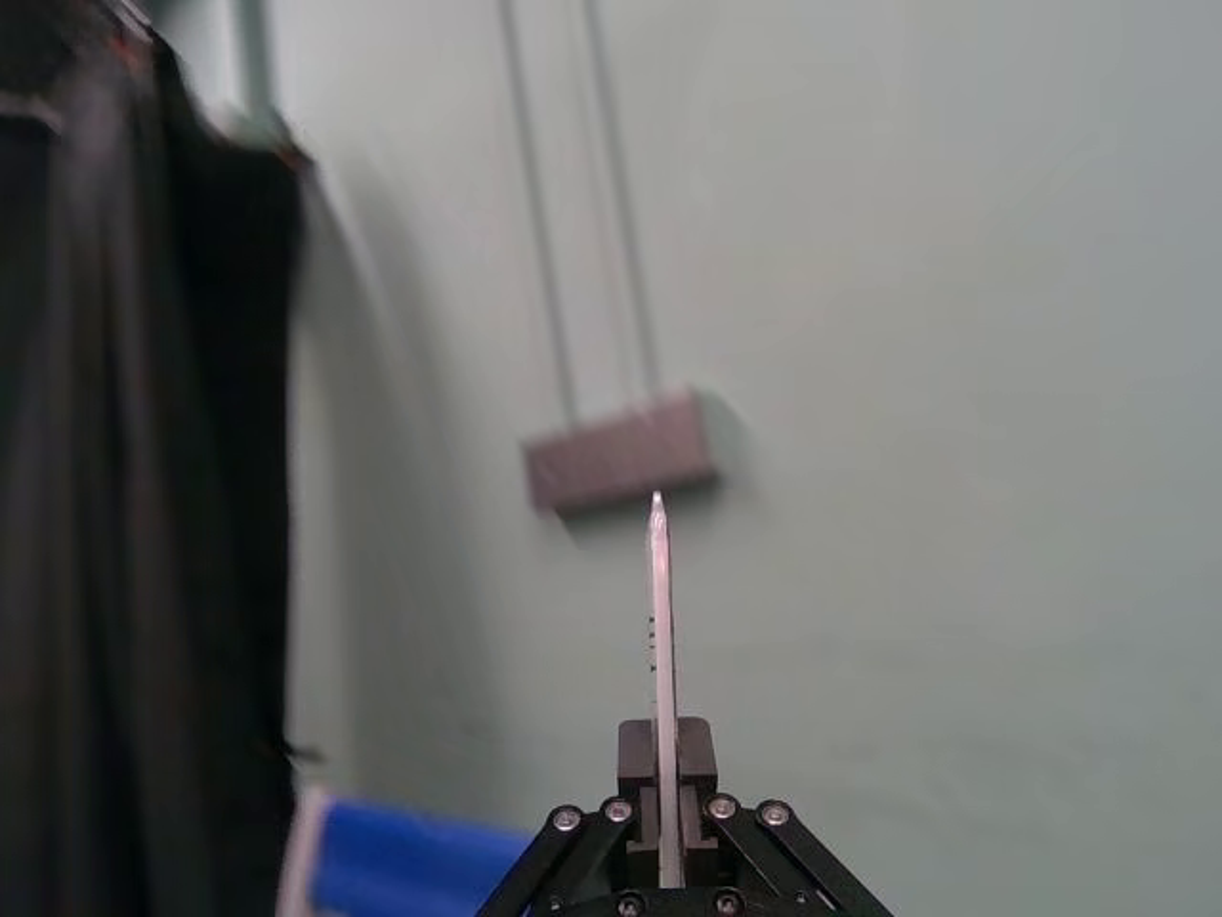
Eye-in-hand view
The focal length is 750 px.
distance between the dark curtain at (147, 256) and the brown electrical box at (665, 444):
69.2 cm
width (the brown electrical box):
8.9 cm
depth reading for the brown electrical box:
77.0 cm
